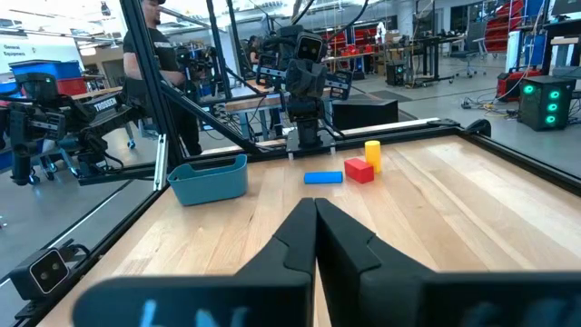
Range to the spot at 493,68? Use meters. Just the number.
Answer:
5.221
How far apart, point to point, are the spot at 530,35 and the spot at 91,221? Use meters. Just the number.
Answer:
5.346
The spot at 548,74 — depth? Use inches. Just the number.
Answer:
133.7
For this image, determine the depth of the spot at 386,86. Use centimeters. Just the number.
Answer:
523.8
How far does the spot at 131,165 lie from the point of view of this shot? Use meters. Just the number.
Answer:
0.823
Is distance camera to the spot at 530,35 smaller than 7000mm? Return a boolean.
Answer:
True
